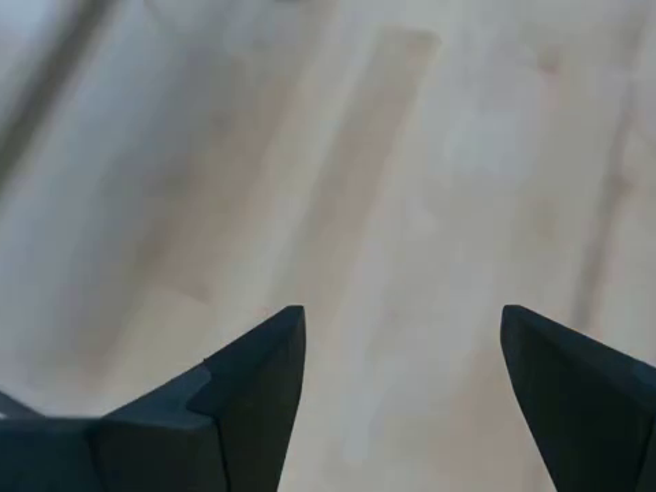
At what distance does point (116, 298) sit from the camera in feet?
1.110

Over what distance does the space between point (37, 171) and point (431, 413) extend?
1.259ft

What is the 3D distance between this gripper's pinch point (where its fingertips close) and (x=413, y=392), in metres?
0.165

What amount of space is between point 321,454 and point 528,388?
200mm

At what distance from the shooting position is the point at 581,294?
0.802ft

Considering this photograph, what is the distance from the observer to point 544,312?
0.248 meters

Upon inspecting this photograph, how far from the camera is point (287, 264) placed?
30.7cm

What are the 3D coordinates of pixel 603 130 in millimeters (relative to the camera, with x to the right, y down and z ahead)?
(178, -75, 270)

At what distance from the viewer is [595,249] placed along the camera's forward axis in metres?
0.250

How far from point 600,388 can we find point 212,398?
0.059m

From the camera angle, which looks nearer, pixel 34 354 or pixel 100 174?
pixel 34 354

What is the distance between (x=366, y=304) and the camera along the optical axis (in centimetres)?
28.1

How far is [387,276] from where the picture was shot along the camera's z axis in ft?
0.928

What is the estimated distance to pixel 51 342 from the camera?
34.3 centimetres

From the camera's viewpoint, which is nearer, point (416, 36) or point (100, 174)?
point (416, 36)

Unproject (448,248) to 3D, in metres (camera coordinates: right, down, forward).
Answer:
(0.077, 0.001, 0.277)

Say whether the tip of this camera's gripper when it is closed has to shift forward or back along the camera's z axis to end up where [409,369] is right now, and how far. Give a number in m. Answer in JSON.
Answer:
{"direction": "forward", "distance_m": 0.153}

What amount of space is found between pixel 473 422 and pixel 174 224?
25.1 centimetres

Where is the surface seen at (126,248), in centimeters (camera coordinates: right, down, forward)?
(-15.3, 0.2, 35.1)

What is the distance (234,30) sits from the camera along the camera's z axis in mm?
393

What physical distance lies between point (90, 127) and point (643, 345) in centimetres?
44.7

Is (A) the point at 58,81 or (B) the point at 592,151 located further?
(A) the point at 58,81

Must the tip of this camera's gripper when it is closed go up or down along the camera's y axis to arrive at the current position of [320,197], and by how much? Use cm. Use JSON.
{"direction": "up", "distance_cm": 5.4}

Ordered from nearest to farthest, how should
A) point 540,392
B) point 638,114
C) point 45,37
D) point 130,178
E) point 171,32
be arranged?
1. point 540,392
2. point 638,114
3. point 130,178
4. point 171,32
5. point 45,37

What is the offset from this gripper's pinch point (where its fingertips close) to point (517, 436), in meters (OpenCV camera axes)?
(0.084, 0.084, 0.124)

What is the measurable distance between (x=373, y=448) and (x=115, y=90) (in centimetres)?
36.9

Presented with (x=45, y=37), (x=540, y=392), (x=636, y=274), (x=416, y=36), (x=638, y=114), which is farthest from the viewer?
(x=45, y=37)
